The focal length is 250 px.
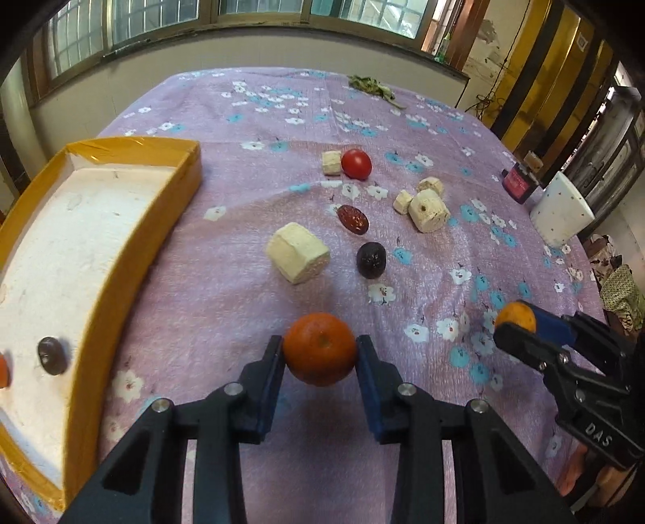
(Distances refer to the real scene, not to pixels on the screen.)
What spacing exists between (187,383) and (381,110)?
0.482 m

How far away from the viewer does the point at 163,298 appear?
14.5cm

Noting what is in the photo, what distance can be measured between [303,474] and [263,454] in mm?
26

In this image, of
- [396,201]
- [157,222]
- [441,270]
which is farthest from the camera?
[396,201]

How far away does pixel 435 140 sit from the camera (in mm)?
344

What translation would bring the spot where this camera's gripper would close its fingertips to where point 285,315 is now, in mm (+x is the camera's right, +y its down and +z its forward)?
(-21, -11, 25)

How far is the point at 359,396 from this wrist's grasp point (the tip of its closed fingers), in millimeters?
44

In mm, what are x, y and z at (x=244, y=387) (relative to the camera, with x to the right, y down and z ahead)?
(-26, 38, 77)

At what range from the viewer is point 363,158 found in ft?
0.709

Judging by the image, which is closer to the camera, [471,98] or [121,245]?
[121,245]

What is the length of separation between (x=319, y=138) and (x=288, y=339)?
0.252 metres

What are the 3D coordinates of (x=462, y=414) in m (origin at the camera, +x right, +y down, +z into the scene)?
(0.049, 0.047, 0.065)

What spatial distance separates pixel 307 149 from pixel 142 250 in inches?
7.81

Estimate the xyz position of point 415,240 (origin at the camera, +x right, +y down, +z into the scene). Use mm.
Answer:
(87, -34, 208)

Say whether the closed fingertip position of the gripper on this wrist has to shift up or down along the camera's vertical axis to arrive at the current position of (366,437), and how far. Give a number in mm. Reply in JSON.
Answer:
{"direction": "down", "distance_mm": 60}

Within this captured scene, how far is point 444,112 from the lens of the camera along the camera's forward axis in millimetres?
462

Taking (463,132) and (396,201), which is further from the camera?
(463,132)

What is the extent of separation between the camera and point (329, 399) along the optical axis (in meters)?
0.133

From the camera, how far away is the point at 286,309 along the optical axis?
15.7 cm

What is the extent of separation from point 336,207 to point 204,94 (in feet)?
1.152

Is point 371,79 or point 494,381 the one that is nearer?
point 494,381

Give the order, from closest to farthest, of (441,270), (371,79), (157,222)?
(157,222) < (441,270) < (371,79)

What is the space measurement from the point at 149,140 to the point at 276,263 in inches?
7.30

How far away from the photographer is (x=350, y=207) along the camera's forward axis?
7.57 inches

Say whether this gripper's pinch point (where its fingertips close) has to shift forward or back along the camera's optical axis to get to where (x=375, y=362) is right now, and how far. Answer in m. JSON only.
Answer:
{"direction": "back", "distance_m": 0.037}

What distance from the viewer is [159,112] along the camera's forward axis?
275 mm

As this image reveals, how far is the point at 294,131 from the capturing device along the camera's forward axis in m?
0.270
